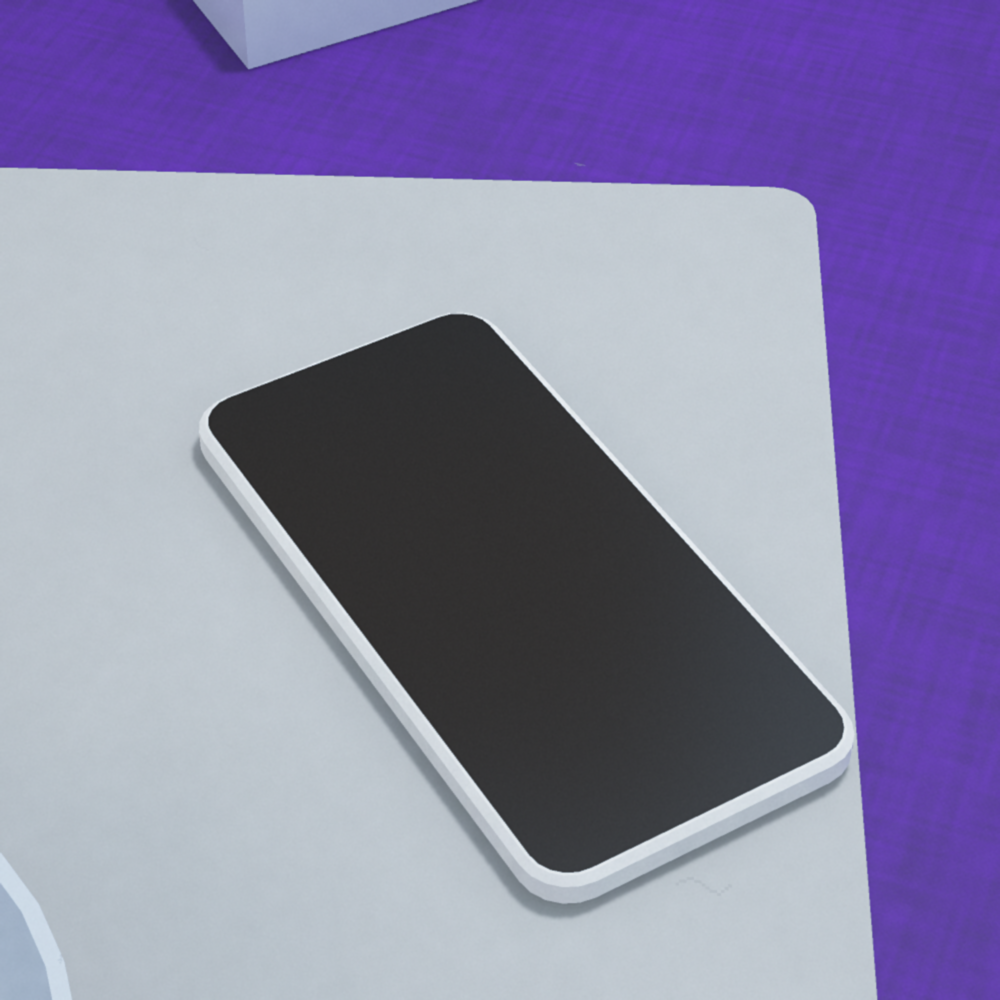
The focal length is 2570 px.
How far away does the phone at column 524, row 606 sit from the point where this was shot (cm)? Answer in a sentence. In camera coordinates, the phone at column 524, row 606 has a depth of 51.8 centimetres.
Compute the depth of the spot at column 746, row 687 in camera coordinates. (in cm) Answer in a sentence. In this image, the depth of the spot at column 746, row 687 is roughly 50.3 centimetres.
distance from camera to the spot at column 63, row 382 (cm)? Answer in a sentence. Along the camera's viewing axis, the spot at column 63, row 382 is 57.8 centimetres out.
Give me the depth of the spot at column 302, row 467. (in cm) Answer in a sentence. In camera coordinates, the spot at column 302, row 467 has a depth of 54.7 centimetres.
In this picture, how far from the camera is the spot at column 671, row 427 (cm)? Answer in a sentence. The camera is separated from the spot at column 671, row 427 by 56.8 centimetres.
